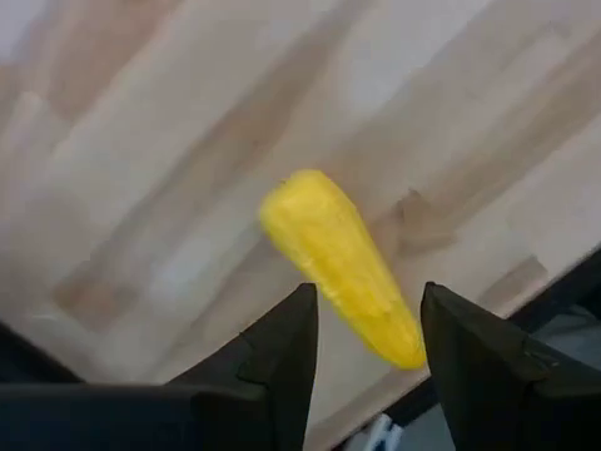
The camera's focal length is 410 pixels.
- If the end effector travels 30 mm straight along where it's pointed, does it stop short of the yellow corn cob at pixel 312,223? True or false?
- True
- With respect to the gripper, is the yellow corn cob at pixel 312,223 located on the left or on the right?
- Left
